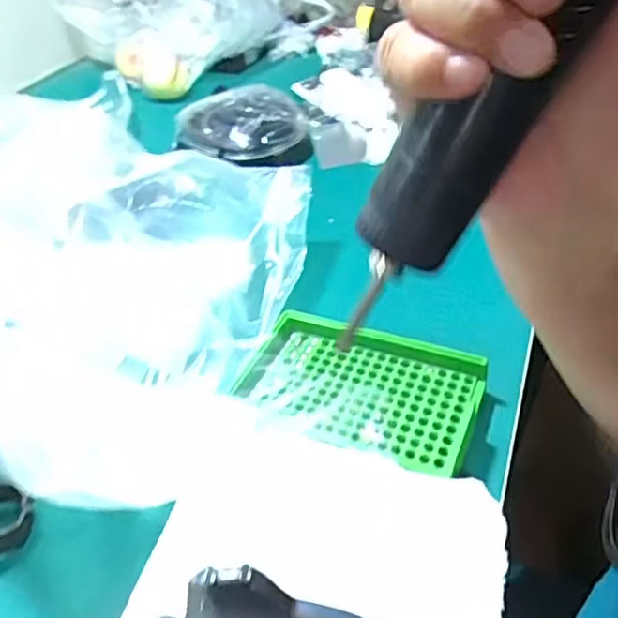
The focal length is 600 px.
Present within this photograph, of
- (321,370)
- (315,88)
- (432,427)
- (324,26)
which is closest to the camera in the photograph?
(432,427)

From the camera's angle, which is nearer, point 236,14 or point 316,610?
point 316,610

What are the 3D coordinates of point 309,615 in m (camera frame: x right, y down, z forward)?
(0.000, 0.120, 0.234)

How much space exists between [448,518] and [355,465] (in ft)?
0.167

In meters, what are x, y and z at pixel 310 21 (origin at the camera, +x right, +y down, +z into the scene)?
(0.003, -0.437, 0.907)

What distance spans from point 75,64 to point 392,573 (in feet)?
3.116

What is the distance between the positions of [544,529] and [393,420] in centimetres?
26.2

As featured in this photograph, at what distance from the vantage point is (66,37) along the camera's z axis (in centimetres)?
92.5

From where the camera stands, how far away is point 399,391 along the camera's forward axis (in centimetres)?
35.7

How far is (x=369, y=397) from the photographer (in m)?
0.357

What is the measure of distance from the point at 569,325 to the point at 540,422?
0.285 m

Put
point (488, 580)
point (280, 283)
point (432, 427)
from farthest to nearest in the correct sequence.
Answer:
1. point (280, 283)
2. point (432, 427)
3. point (488, 580)

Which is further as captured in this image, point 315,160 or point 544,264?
point 315,160

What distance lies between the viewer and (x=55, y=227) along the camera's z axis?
48.2 cm

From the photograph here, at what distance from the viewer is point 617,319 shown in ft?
0.769

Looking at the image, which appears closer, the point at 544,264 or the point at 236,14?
the point at 544,264

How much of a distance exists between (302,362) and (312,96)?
49.8 cm

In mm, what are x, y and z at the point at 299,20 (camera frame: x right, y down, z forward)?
(-15, -446, 922)

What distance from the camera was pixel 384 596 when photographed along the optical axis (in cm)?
27.5

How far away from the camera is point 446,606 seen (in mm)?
272

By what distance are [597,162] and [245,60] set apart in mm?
790

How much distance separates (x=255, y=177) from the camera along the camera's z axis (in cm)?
46.7

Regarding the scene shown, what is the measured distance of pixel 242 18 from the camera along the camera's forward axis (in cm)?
84.3
